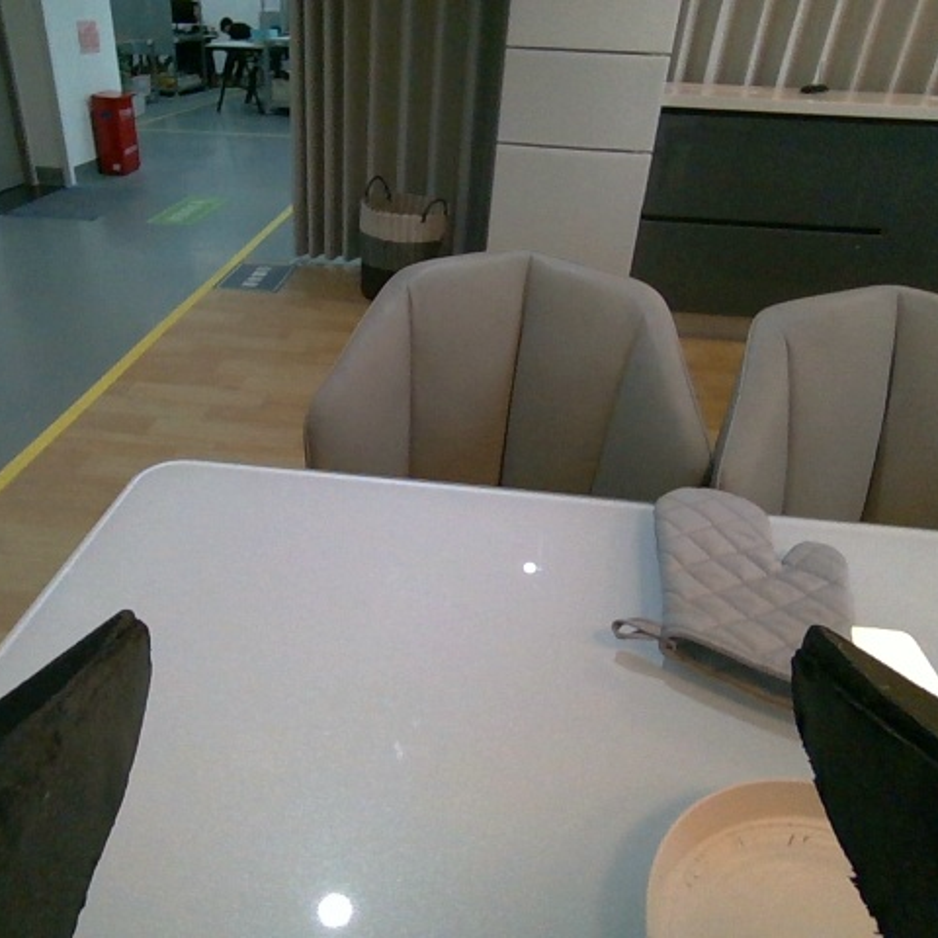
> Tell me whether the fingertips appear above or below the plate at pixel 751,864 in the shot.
above
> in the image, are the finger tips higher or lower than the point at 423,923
higher
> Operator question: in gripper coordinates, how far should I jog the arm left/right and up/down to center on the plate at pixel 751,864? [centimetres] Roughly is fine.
20cm right / 35cm down
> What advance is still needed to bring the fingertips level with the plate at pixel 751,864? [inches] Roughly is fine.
8in
